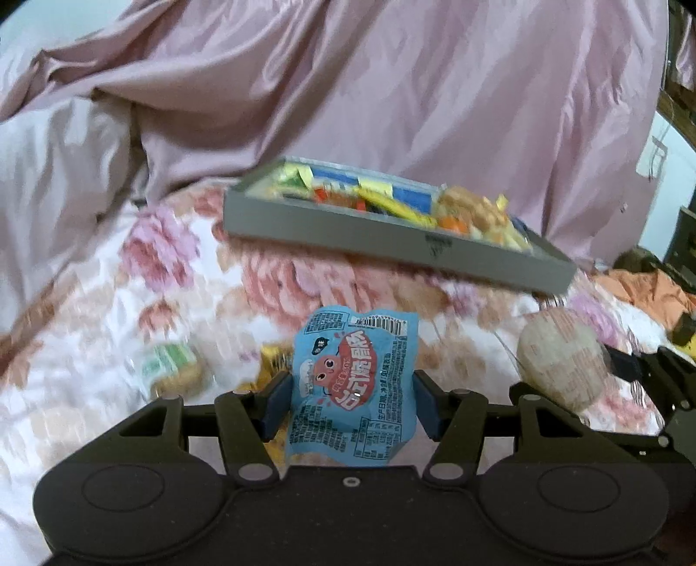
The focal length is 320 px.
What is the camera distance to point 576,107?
19.49 inches

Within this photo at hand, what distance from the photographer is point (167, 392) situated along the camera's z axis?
0.185 metres

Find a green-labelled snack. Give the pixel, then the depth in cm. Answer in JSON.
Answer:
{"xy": [174, 368], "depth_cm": 19.3}

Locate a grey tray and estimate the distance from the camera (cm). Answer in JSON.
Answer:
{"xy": [348, 228], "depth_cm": 25.4}

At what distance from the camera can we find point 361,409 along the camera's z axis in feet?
0.437

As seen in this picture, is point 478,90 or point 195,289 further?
point 478,90

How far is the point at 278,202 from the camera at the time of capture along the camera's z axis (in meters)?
0.242

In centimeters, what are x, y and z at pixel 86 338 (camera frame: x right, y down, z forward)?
(-23.4, 3.4, 21.5)

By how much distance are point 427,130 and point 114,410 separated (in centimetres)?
57.4

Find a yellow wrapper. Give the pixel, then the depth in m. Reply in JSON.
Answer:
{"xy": [274, 359], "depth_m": 0.240}

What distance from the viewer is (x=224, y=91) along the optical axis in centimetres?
32.2

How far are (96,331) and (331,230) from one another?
22.9 centimetres

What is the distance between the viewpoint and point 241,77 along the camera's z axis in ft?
1.061

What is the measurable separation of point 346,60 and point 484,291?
0.469m

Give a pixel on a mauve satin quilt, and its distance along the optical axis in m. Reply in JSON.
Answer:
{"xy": [391, 87], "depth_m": 0.481}

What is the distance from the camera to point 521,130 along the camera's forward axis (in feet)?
1.637

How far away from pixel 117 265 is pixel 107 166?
0.120 m

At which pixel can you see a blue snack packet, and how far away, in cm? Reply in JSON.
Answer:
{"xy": [352, 383], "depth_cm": 14.0}

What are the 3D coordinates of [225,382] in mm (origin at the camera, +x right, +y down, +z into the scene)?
(-93, 61, 222)

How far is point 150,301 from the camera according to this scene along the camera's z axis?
26.2cm

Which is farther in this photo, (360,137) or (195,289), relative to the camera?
(360,137)

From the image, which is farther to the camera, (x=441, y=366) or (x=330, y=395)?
(x=441, y=366)
